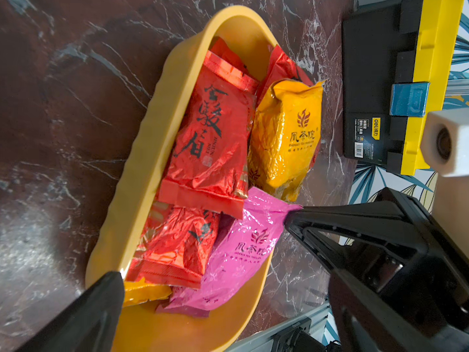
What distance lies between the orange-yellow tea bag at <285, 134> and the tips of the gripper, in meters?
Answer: 0.096
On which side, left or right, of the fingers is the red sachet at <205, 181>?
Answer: left
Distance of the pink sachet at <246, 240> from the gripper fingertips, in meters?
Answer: 0.072
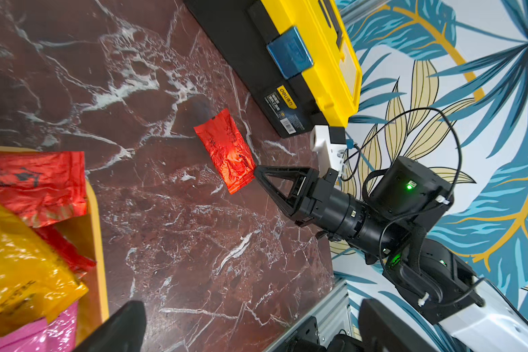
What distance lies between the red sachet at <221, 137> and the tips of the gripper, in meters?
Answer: 0.247
